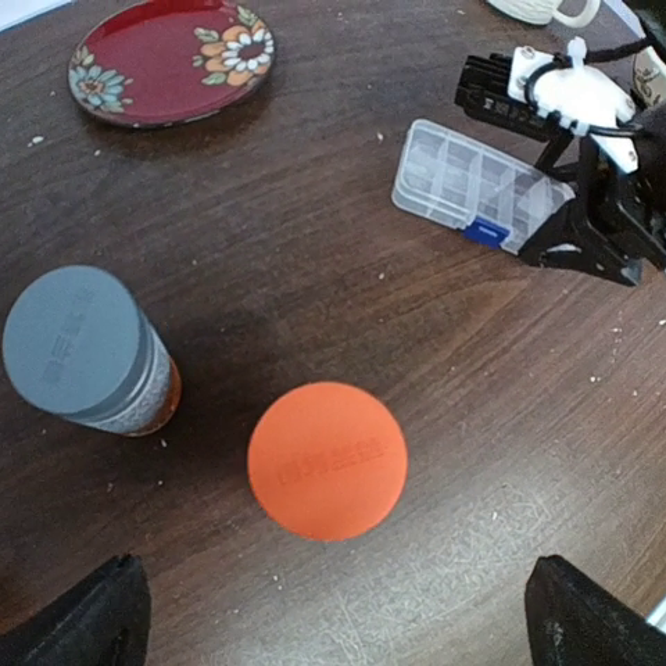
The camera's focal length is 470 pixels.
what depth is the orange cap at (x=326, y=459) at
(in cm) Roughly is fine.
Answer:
14 centimetres
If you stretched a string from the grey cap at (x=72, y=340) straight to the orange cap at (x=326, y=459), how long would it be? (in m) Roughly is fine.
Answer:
0.09 metres
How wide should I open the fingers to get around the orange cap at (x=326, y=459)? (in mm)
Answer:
52 millimetres
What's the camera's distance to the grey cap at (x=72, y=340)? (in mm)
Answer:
138 millimetres
